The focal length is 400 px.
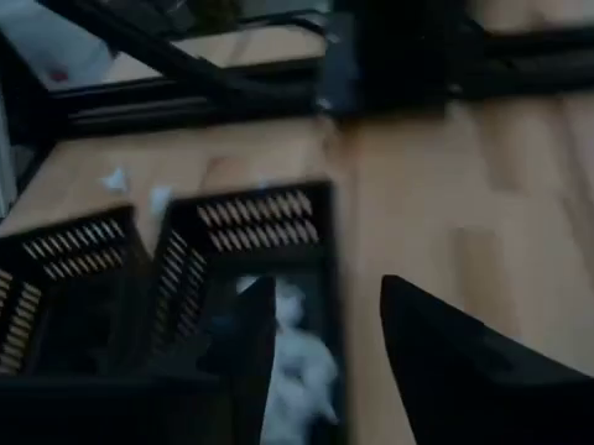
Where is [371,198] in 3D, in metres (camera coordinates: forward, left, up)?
(0.298, -0.055, 0.018)

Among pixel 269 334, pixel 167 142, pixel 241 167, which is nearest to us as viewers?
pixel 269 334

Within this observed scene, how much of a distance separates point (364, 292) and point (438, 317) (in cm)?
17.6

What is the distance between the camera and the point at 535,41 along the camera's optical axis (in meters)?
0.356

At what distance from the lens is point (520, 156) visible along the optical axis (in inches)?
11.72

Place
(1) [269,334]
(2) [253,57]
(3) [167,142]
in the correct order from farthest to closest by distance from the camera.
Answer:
(2) [253,57]
(3) [167,142]
(1) [269,334]

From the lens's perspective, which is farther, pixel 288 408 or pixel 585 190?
pixel 585 190

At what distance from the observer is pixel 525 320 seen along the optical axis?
227 millimetres

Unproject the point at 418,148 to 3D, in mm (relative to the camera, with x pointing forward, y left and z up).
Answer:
(319, -96, 58)

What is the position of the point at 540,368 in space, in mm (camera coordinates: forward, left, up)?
(60, -36, -22)

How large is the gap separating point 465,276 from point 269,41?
34.7 centimetres

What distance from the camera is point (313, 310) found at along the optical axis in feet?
0.806

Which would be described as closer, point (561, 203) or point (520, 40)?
point (561, 203)

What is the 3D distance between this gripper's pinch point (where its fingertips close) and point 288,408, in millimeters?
124

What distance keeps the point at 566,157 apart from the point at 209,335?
30.9cm

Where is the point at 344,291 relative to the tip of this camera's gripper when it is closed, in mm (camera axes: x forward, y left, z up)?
(147, -22, -25)

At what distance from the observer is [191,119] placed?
15.28 inches

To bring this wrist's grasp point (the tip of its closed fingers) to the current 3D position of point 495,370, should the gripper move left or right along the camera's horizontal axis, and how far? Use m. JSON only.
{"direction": "right", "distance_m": 0.022}

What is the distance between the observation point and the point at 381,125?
0.344 m

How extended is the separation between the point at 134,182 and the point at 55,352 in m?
0.154

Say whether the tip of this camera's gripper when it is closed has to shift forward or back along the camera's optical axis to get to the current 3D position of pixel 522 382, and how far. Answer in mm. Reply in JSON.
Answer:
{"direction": "back", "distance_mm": 54}

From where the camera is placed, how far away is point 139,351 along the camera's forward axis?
21.1 centimetres

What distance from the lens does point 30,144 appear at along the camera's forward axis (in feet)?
1.382

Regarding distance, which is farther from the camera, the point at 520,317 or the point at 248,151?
the point at 248,151

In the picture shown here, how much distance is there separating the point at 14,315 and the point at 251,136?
0.755 ft

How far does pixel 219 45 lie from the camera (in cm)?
47.5

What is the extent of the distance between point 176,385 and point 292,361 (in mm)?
193
